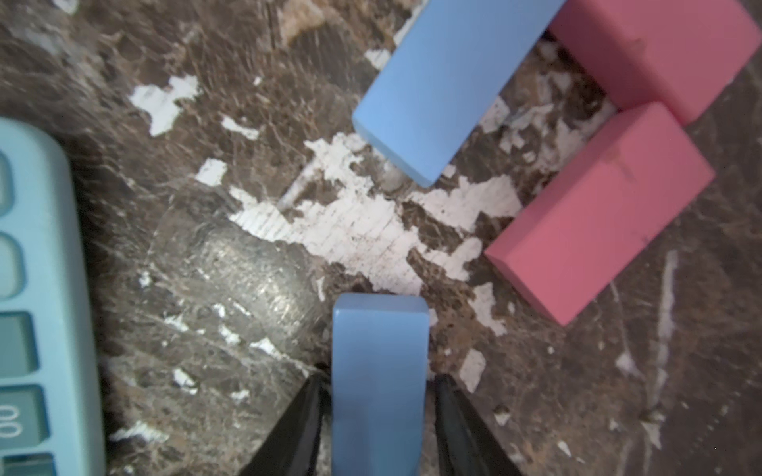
the light-blue block at pixel <380, 338> distance (gripper tips) (inches): 1.1
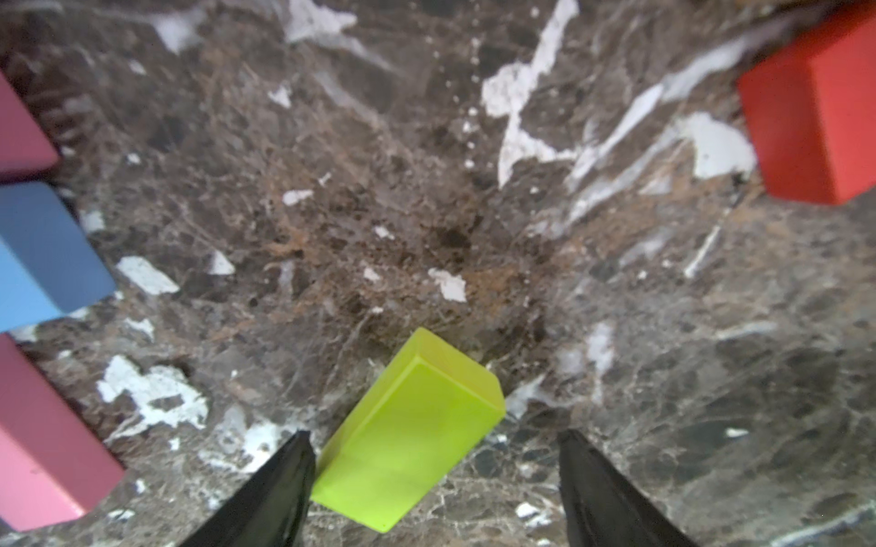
the green block at pixel <407, 436> distance (gripper tips) (inches): 0.7
